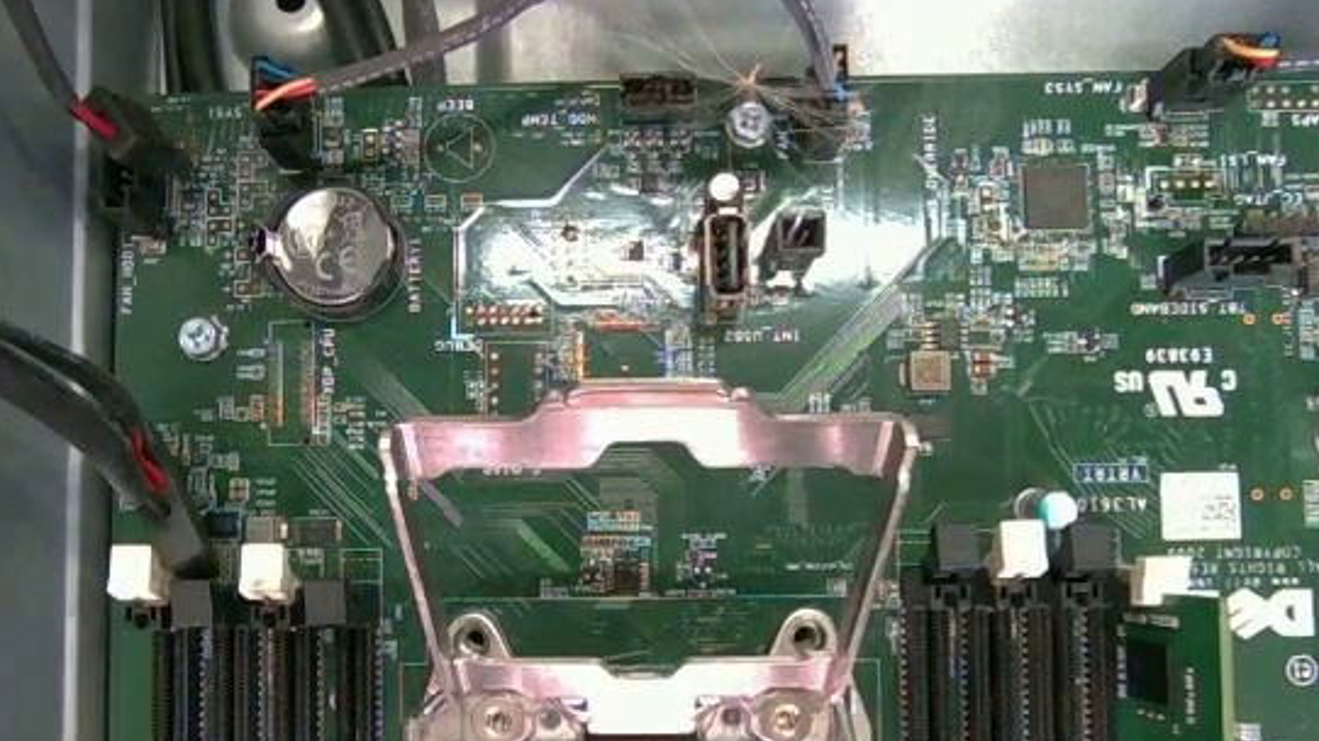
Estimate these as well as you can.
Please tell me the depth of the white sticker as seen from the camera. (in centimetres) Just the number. 16.0
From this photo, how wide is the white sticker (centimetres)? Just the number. 1.3
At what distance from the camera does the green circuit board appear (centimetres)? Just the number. 16.2
